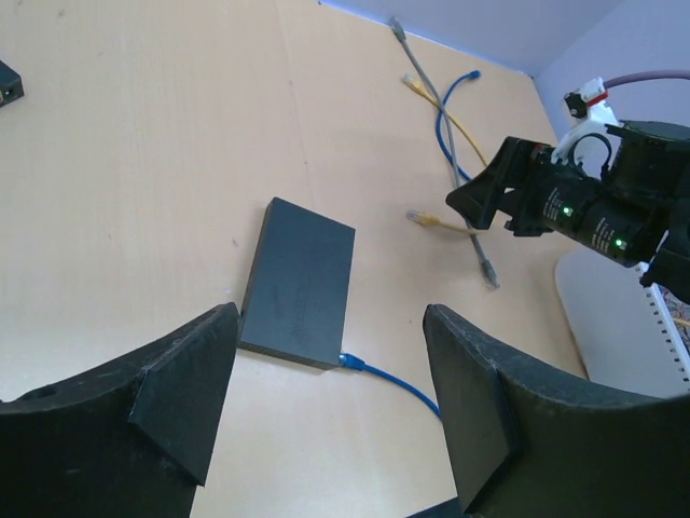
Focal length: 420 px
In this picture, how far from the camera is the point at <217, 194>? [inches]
Close to 17.0 inches.
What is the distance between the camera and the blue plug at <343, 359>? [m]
Depth: 0.418 metres.
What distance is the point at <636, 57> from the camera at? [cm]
Somewhere near 75.5 centimetres.
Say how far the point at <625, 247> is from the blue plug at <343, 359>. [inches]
10.8 inches
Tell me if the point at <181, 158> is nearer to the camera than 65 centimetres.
Yes.
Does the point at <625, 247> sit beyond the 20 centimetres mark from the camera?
Yes.
